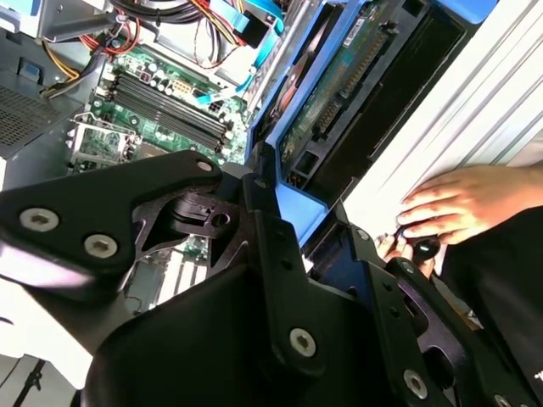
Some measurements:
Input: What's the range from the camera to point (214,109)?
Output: About 386 mm from the camera.
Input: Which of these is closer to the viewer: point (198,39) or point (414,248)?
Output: Point (198,39), I think.
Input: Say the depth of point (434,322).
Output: It's 103 mm away.
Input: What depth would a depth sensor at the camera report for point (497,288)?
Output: Maybe 612 mm.
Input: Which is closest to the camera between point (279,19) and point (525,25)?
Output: That's point (279,19).
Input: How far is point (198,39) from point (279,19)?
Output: It's about 124 mm.
